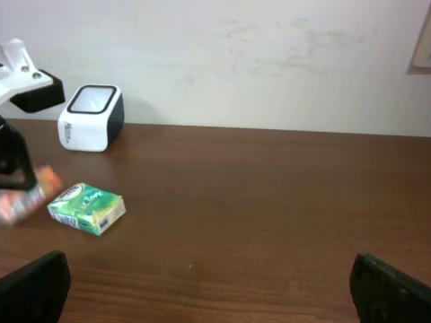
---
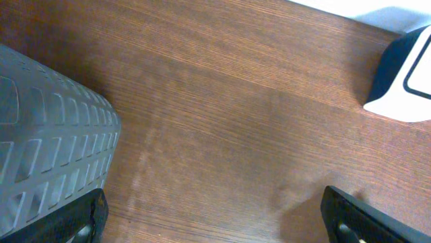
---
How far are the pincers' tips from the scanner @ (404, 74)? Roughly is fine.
34 centimeters.

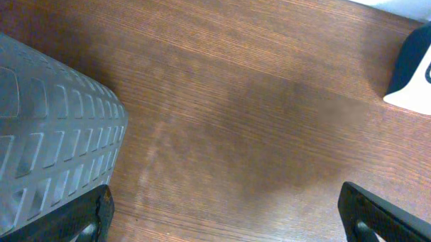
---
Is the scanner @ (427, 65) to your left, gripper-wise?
No

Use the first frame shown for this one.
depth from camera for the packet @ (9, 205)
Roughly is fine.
34 centimeters.

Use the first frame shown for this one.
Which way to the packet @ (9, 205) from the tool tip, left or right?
Left, that's it.

